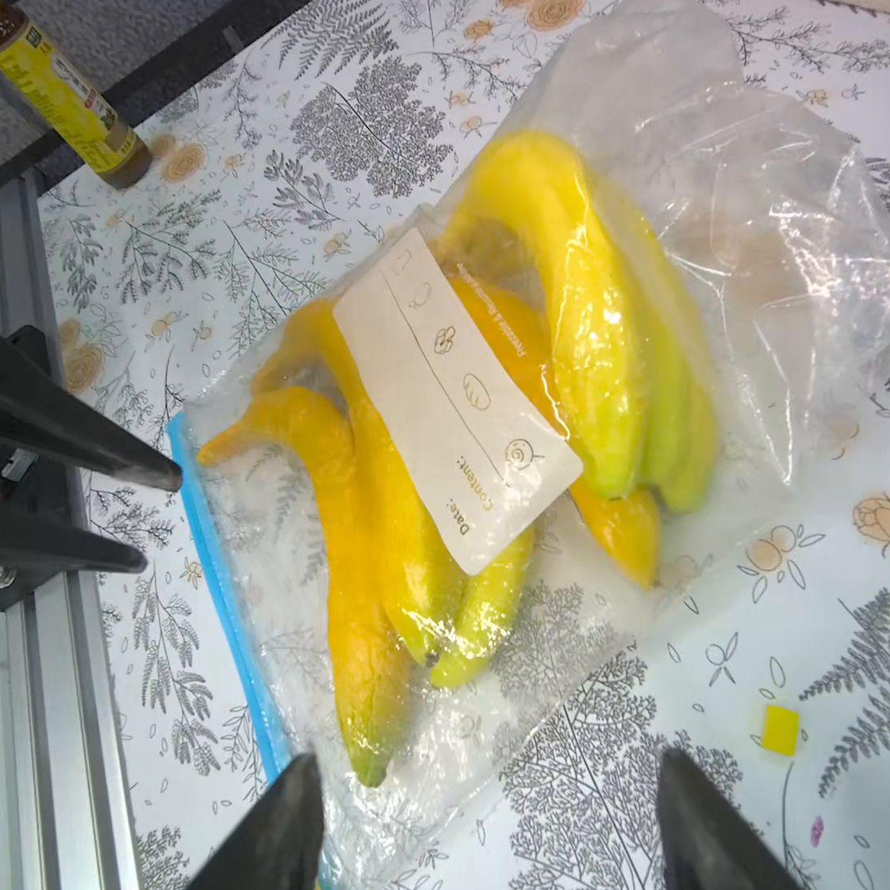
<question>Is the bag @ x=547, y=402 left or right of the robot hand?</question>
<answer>Right.</answer>
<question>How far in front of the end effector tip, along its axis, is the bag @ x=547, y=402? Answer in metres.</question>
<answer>0.11 metres.</answer>
